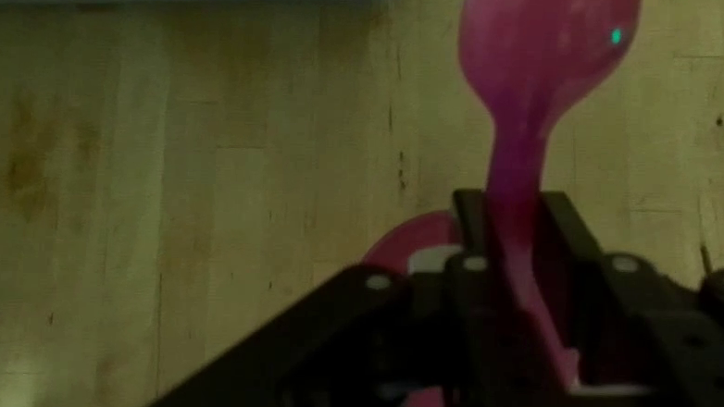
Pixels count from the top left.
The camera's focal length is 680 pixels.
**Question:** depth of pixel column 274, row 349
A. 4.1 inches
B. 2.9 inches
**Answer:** A

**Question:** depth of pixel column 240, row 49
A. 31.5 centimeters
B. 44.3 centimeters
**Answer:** A

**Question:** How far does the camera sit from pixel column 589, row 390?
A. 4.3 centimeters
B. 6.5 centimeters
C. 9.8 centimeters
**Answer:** C

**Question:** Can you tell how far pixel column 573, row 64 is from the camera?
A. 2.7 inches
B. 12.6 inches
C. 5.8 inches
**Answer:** C

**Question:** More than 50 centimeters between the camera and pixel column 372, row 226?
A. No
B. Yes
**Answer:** A

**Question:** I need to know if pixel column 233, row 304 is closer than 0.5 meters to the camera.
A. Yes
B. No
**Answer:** A

